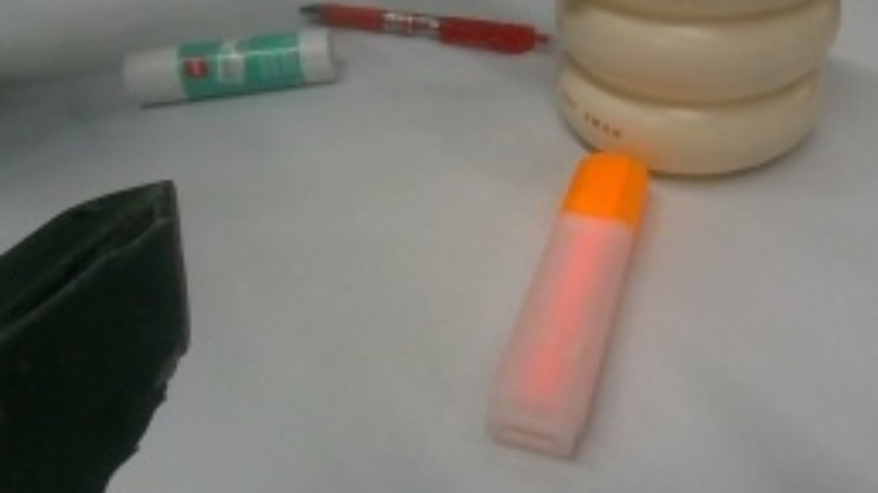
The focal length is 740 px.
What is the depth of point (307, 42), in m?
0.347
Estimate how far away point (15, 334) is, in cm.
5.9
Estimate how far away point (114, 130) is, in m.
0.342
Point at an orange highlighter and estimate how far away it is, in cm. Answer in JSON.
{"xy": [542, 399], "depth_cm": 18.8}
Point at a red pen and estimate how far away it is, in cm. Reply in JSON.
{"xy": [512, 39], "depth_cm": 36.7}
